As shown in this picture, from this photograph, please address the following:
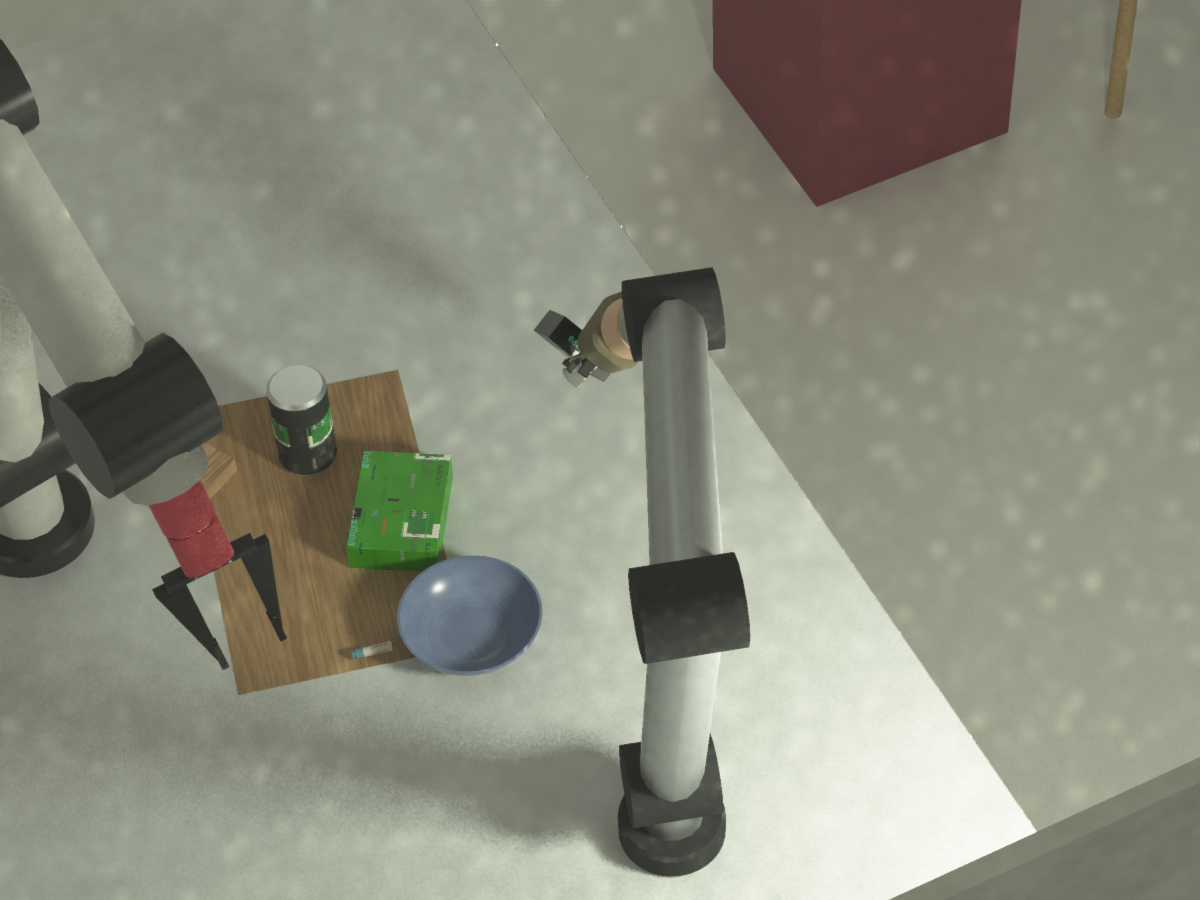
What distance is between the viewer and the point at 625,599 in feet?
10.717

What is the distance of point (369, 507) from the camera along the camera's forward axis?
130.26 inches

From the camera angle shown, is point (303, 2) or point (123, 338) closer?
point (123, 338)

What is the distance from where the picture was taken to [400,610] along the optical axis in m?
3.218

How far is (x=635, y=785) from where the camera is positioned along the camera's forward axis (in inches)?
116.53

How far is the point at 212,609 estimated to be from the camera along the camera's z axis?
3276mm

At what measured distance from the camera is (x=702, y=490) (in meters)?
2.685

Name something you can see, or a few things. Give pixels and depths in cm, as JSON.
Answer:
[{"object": "box", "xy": [399, 511], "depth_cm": 330.4}, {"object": "can", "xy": [301, 419], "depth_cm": 330.6}]

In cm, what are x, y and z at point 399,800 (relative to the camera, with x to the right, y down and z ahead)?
(-20.7, 36.1, 311.6)

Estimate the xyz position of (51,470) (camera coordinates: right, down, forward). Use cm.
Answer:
(-58.6, 2.2, 322.6)

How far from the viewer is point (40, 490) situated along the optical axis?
3255 mm

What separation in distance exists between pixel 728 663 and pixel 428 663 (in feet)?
1.046

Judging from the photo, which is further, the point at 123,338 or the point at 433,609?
the point at 433,609

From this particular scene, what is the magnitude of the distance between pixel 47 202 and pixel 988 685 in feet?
6.274

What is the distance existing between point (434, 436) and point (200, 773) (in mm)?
501

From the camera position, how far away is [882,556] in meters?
4.341

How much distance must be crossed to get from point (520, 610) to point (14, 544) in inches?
22.06

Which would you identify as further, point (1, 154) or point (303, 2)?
point (303, 2)
